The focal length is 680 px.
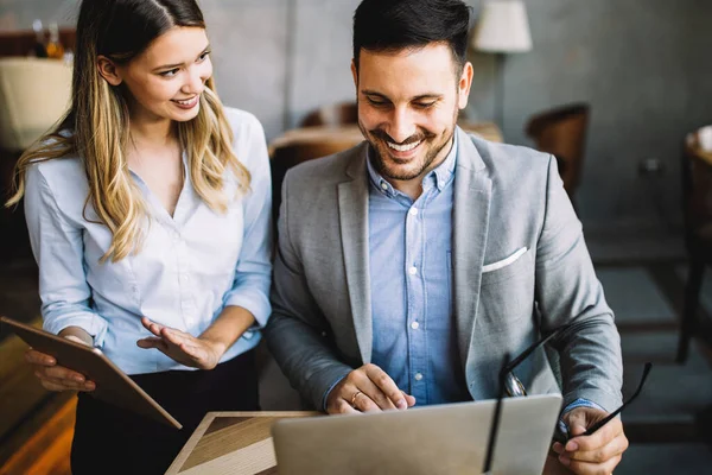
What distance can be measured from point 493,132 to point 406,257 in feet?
8.90

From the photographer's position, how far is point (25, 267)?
4.51m

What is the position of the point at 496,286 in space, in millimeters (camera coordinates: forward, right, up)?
(1436, 297, -104)

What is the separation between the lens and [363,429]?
90 centimetres

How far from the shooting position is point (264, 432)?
1240 millimetres

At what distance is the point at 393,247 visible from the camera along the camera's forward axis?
4.95 feet

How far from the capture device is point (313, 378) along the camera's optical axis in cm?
143

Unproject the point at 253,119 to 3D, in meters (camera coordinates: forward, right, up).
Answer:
(1.68, -0.25, 0.29)

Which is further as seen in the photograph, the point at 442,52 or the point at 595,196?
the point at 595,196

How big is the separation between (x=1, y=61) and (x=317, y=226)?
11.1 ft

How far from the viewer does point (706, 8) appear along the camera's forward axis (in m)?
4.70

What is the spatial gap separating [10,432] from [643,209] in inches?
174

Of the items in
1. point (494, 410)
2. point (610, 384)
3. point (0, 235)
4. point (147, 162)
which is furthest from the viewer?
point (0, 235)

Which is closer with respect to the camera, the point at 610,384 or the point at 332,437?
the point at 332,437

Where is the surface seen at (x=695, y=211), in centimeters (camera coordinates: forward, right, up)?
(301, 150, 11)

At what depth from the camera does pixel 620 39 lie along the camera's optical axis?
482 centimetres

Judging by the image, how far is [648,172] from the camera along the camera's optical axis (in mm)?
5062

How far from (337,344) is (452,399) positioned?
29 cm

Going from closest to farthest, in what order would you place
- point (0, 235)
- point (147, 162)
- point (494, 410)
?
point (494, 410) < point (147, 162) < point (0, 235)

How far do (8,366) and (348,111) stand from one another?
2906 millimetres

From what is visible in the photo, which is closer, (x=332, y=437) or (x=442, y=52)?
(x=332, y=437)

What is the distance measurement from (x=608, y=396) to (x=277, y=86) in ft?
14.6

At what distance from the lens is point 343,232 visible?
1.50 meters
